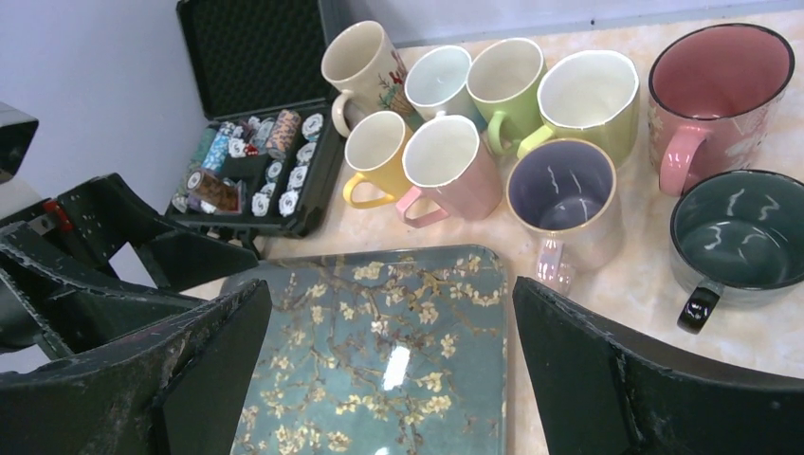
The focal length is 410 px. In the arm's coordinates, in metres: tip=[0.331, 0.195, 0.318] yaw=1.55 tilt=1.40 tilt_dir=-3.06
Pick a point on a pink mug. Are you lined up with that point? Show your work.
Pink mug: pixel (447, 163)
Going straight down, the gripper lands at: (545, 388)
Offset right in the picture ≈ -0.052 m
Offset up in the picture ≈ 0.221 m
Picture right, in the arm's axes = (cos(yaw), sin(yaw)) = (cos(1.55), sin(1.55)) = (0.021, 1.000)
Picture up, in the arm's axes = (-sin(yaw), cos(yaw)) = (-1.000, 0.021)
Move = offset right × picture right + offset up × picture up = -0.052 × (0.021, 1.000) + 0.221 × (-1.000, 0.021) = (-0.222, -0.047) m
New position = tip + move = (0.331, 0.195) + (-0.222, -0.047) = (0.109, 0.148) m
Distance to move = √((-0.222)² + (-0.047)²) = 0.227 m
Lined up (within 0.02 m)? 0.227 ≥ 0.02, so no
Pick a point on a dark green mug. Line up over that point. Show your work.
Dark green mug: pixel (738, 213)
Going straight down, the gripper lands at: (545, 388)
Offset right in the picture ≈ 0.183 m
Offset up in the picture ≈ 0.123 m
Picture right, in the arm's axes = (cos(yaw), sin(yaw)) = (cos(1.55), sin(1.55)) = (0.021, 1.000)
Picture up, in the arm's axes = (-sin(yaw), cos(yaw)) = (-1.000, 0.021)
Move = offset right × picture right + offset up × picture up = 0.183 × (0.021, 1.000) + 0.123 × (-1.000, 0.021) = (-0.119, 0.186) m
New position = tip + move = (0.331, 0.195) + (-0.119, 0.186) = (0.212, 0.381) m
Distance to move = √((-0.119)² + 0.186²) = 0.221 m
Lined up already (within 0.02 m)? 0.221 ≥ 0.02, so no
